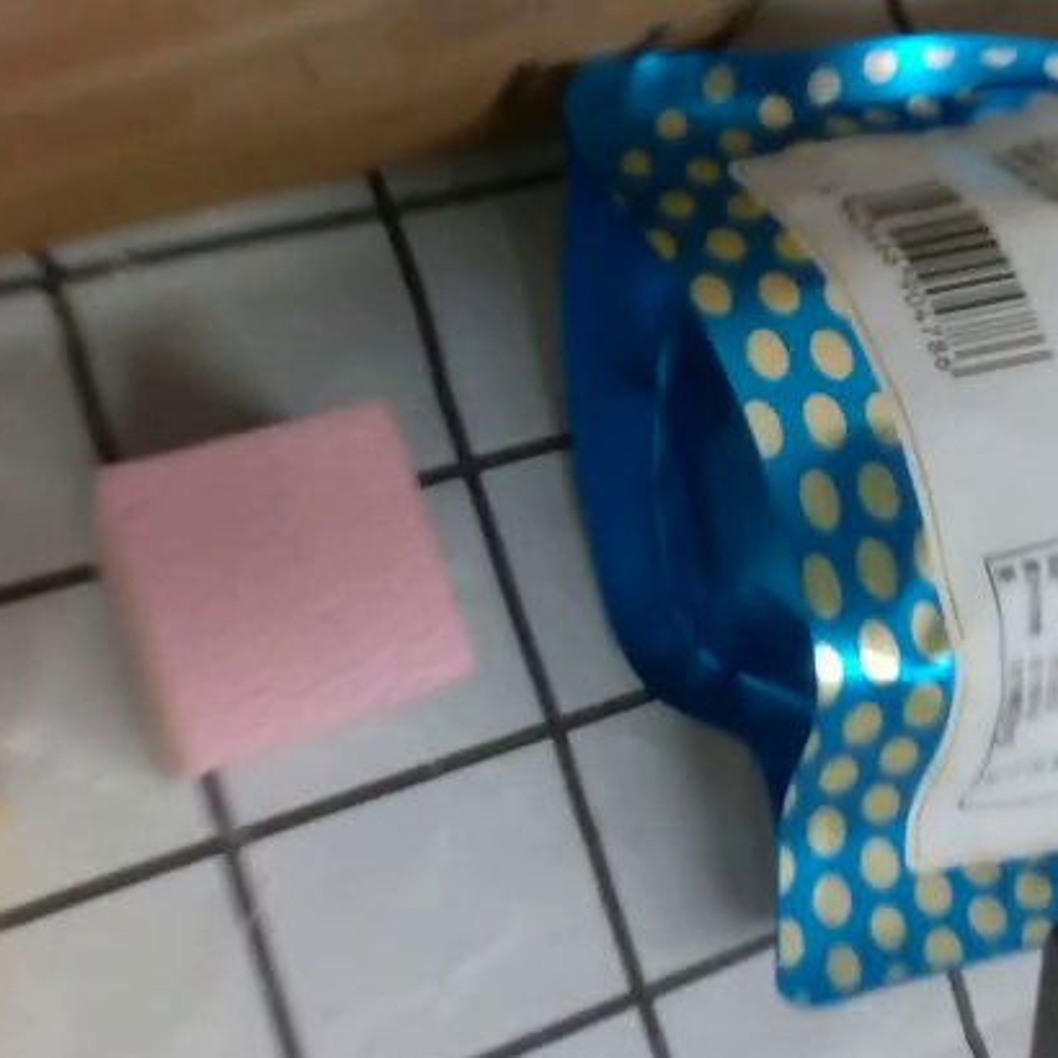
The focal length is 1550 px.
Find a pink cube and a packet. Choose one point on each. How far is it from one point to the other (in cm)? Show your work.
Pink cube: at (272, 556), depth ≈ 18.2 cm
Packet: at (698, 277), depth ≈ 19.5 cm
Difference in the image plane ≈ 6.2 cm
Depth difference = 19.5 - 18.2 = 1.3 cm
Straight-line distance = sqrt(difference in the image plane^2 + depth difference^2) = sqrt(6.2^2 + 1.3^2) = 6.3 cm
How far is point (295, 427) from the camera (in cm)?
18.6
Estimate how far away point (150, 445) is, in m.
0.214
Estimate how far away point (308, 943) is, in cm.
20.9
